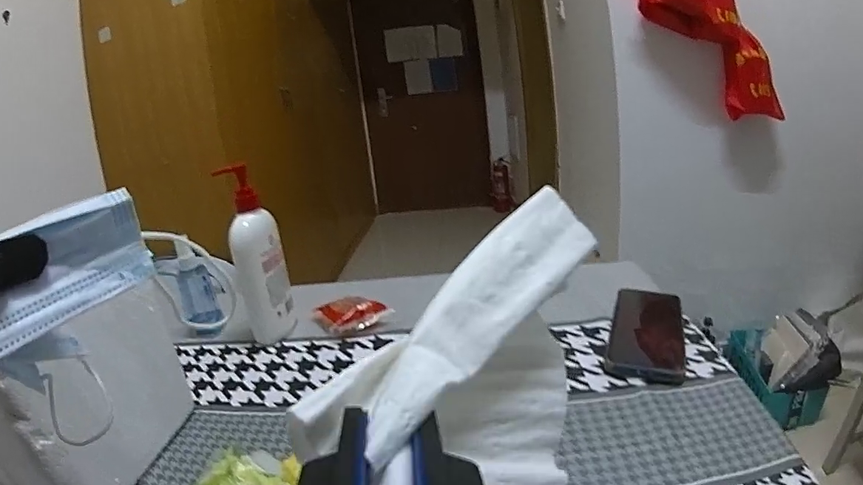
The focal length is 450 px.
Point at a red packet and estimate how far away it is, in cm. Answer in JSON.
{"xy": [352, 313], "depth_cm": 48.7}
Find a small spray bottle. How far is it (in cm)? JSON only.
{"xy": [191, 293], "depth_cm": 52.4}
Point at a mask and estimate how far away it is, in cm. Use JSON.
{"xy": [77, 275], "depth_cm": 15.8}
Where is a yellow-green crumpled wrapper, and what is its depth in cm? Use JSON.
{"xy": [232, 482], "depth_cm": 24.2}
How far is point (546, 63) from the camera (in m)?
2.314
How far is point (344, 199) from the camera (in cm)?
303.0
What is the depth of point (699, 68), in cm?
98.8
